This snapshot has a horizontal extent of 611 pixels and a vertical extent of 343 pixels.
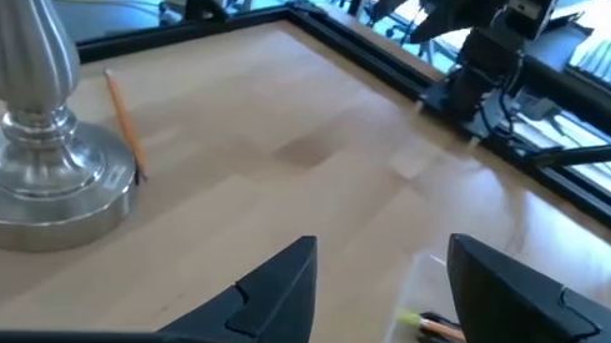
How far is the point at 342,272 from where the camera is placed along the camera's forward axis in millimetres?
386

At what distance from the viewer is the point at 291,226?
410mm

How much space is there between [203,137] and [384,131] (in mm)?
261

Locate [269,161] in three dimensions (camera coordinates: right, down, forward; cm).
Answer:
(-4.0, -1.1, 47.3)

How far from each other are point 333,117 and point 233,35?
231mm

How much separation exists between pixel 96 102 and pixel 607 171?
780 millimetres

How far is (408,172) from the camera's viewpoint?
0.532 m

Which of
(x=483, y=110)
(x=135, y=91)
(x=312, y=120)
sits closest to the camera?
(x=135, y=91)

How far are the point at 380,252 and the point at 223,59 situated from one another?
37.1 centimetres

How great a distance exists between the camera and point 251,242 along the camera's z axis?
38.3 centimetres

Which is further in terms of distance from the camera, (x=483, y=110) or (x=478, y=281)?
(x=483, y=110)

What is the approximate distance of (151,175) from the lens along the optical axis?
0.411 metres

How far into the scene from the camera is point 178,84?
0.533 metres

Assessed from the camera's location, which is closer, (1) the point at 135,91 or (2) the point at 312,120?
(1) the point at 135,91

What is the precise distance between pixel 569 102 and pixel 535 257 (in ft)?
1.606

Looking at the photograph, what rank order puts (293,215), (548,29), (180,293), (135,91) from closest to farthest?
(180,293), (293,215), (135,91), (548,29)

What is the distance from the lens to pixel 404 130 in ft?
1.996

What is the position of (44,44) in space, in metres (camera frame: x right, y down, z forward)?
(-0.159, -0.078, 0.259)

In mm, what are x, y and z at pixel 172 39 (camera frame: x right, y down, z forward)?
(-189, -189, 596)

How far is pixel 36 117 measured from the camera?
29.5cm

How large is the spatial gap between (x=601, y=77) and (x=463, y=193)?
0.530m

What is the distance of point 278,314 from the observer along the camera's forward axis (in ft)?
0.222

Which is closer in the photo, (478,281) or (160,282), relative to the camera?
(478,281)
